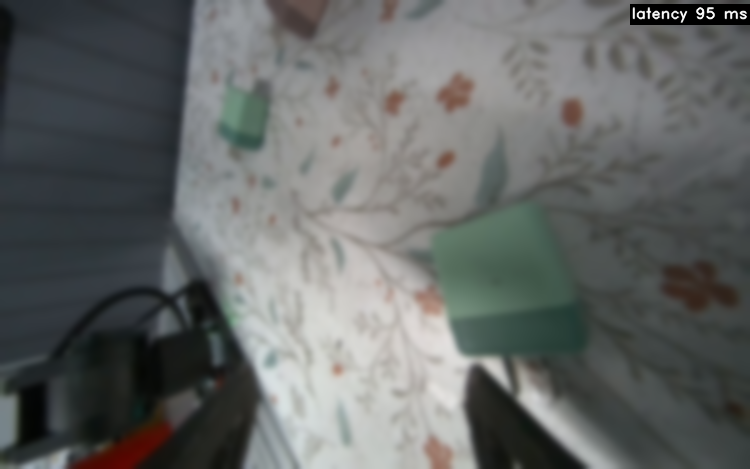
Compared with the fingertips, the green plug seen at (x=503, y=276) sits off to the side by five centimetres right.
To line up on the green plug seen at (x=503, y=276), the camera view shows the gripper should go up.
